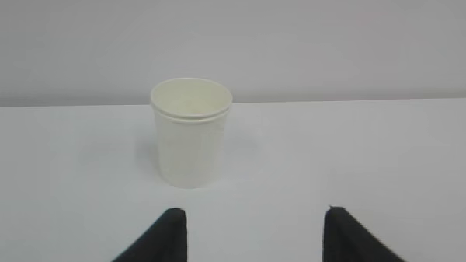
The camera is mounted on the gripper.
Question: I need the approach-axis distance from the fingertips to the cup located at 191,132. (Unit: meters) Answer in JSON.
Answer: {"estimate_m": 0.194}

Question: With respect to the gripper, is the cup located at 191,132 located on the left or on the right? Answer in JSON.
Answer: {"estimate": "left"}

